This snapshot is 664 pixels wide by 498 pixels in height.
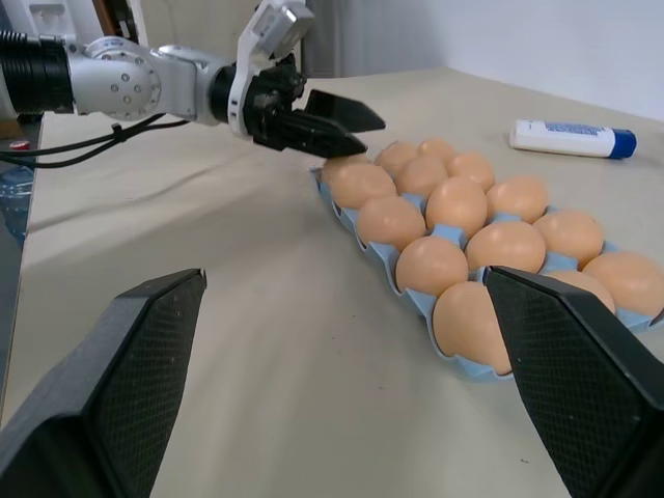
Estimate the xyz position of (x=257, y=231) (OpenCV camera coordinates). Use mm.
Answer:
(-54, -12, 339)

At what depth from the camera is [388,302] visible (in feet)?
0.879

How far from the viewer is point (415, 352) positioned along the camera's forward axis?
231 mm

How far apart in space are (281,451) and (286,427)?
0.039 ft

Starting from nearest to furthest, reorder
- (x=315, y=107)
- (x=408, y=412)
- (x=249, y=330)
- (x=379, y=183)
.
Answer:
(x=408, y=412)
(x=249, y=330)
(x=379, y=183)
(x=315, y=107)

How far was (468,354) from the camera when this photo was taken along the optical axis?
0.652ft

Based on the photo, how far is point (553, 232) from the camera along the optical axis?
25.8 cm

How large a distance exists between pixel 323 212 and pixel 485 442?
0.232 metres

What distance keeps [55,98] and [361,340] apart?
0.281 m

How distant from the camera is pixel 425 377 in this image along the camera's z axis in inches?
8.50

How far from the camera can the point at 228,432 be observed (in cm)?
18.8

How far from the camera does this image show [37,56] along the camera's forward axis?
287 millimetres

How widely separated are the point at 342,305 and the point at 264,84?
19.1cm

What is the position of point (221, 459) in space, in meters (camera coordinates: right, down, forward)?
(-0.044, 0.092, 0.177)

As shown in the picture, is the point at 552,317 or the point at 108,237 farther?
the point at 108,237

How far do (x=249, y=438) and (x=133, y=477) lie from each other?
131mm

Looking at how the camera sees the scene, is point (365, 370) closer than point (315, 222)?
Yes

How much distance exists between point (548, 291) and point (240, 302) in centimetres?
21.1

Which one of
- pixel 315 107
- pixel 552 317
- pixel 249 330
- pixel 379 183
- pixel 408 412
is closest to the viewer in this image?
pixel 552 317

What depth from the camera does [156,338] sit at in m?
0.074

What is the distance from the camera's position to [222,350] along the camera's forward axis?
0.754 feet

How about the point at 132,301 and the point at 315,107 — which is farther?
the point at 315,107

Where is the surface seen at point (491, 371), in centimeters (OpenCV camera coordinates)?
(8.0, 6.0, 19.4)
